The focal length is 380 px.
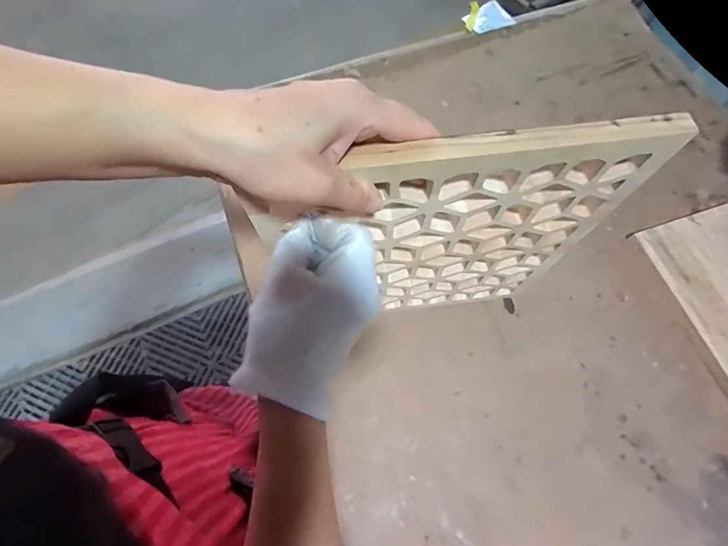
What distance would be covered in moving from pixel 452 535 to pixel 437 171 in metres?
0.40

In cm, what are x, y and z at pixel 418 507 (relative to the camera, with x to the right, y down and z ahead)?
(6.0, 26.1, 42.5)

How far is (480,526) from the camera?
0.42 metres

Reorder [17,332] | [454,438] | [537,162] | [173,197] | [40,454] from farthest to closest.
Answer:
1. [173,197]
2. [17,332]
3. [454,438]
4. [537,162]
5. [40,454]

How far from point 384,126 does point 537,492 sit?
439mm

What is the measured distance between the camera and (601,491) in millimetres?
426

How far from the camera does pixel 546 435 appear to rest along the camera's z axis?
45.1 cm

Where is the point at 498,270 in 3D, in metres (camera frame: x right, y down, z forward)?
(0.145, -0.003, 0.410)

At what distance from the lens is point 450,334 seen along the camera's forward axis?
1.607 feet

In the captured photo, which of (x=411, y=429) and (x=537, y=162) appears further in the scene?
(x=411, y=429)

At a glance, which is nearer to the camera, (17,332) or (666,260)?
(666,260)

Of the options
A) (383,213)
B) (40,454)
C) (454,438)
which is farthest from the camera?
(454,438)

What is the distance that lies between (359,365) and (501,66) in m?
0.57

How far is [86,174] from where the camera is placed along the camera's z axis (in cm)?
19.7

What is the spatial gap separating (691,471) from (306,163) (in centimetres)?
54.7

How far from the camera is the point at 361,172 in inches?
9.01

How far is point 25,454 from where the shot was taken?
0.17 m

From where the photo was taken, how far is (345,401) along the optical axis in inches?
18.48

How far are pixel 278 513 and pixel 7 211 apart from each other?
6.172ft

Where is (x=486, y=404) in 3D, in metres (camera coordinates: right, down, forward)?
(0.151, 0.162, 0.469)

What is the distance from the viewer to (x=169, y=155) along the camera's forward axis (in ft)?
0.58

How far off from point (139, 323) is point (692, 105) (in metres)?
1.61

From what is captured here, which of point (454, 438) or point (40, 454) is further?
point (454, 438)
